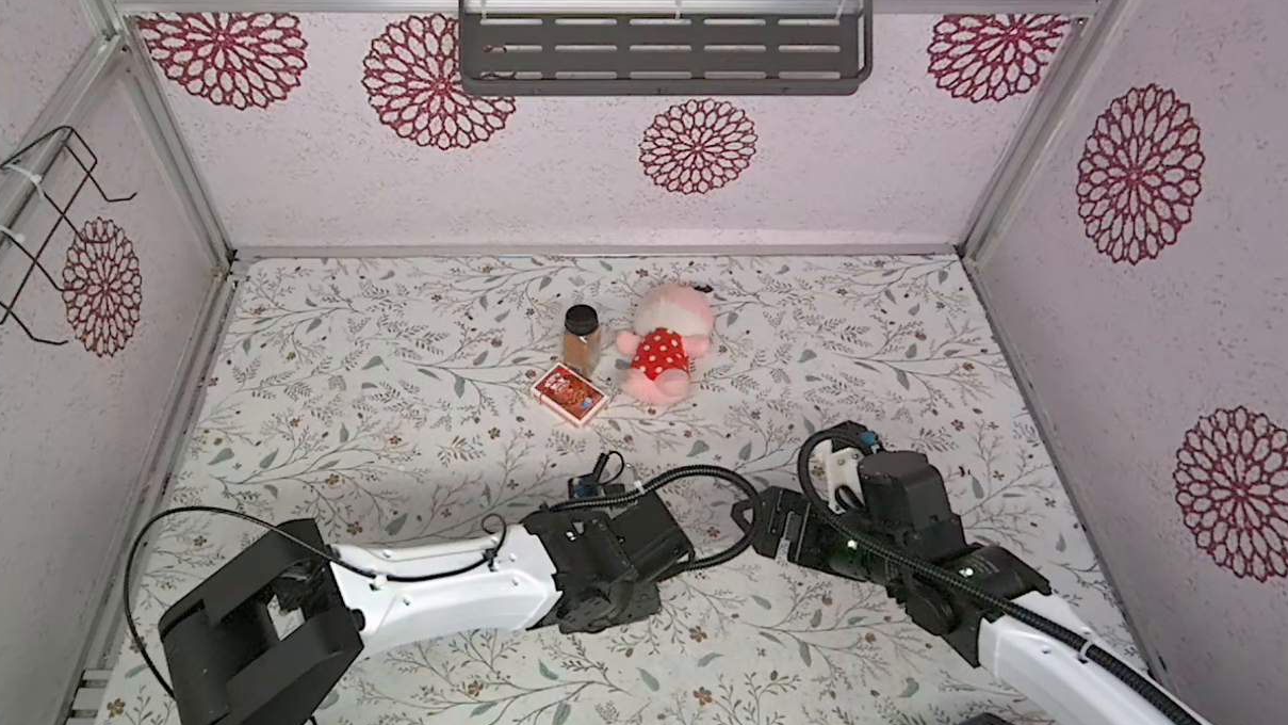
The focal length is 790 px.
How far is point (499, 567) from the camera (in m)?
0.555
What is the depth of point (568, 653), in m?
0.854
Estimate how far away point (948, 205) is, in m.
1.231
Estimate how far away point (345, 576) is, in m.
0.473
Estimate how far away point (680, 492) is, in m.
0.977
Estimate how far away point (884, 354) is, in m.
1.113
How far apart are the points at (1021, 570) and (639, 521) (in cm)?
29.0
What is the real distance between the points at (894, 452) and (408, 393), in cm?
62.8
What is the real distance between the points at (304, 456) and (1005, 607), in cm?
78.2
